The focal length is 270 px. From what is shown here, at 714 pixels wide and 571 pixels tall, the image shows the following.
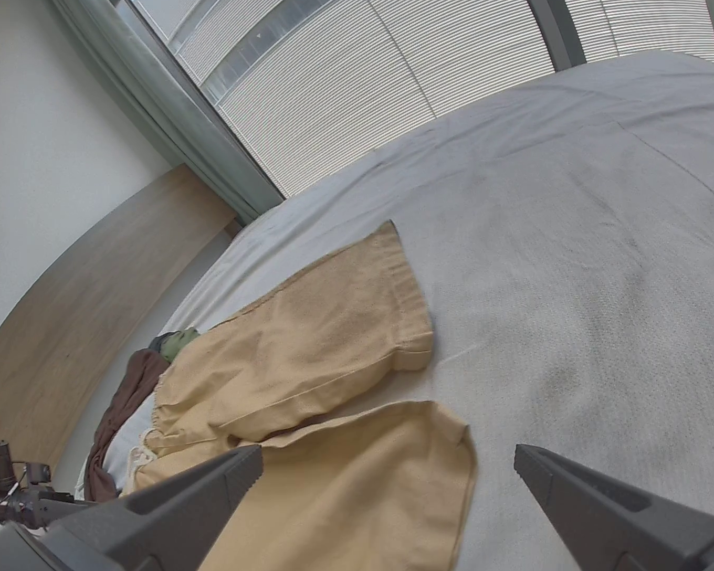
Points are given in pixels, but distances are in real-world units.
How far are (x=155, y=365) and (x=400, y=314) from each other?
1.812 feet

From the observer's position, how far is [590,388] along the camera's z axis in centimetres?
9.5

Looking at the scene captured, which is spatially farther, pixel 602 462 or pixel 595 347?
pixel 595 347

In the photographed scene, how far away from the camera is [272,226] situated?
91.8cm

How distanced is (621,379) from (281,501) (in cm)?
22.3

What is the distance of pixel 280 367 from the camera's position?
9.19 inches

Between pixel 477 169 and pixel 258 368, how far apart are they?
1.229 feet

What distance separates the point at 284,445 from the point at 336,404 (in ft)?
0.142

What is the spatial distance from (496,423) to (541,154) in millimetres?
333

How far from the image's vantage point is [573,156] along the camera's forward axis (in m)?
0.240

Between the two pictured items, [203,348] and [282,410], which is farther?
[203,348]

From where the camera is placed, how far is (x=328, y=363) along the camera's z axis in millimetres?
208

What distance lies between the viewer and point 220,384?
0.327 m

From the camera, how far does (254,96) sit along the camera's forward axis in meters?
1.070

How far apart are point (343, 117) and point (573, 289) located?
117.6 centimetres

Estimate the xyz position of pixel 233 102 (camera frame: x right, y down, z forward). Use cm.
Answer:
(-58.8, -85.5, 110.6)

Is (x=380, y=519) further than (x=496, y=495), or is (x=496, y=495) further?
(x=380, y=519)

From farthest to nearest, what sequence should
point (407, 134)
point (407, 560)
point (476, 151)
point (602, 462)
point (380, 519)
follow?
point (407, 134) > point (476, 151) > point (380, 519) > point (407, 560) > point (602, 462)

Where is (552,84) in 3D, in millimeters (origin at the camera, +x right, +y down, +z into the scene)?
(484, -538, 511)

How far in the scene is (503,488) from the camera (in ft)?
0.301

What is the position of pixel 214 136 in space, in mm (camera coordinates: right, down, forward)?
(-648, -677, 1098)

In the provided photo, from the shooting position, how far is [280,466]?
173 millimetres

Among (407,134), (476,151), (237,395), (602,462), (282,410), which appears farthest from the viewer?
(407,134)
